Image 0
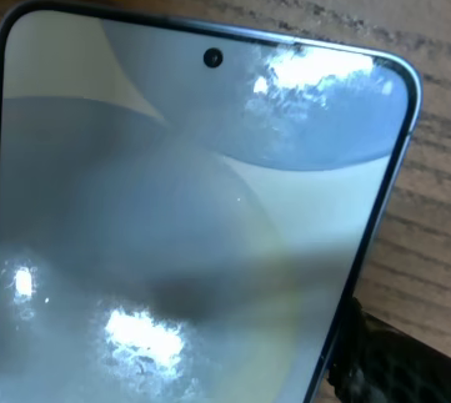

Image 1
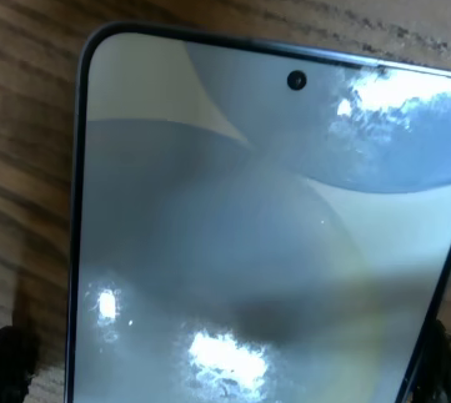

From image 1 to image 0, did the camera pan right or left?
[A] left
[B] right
B
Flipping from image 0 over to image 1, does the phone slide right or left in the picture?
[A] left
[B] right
B
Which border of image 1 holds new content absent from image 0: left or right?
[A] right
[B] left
B
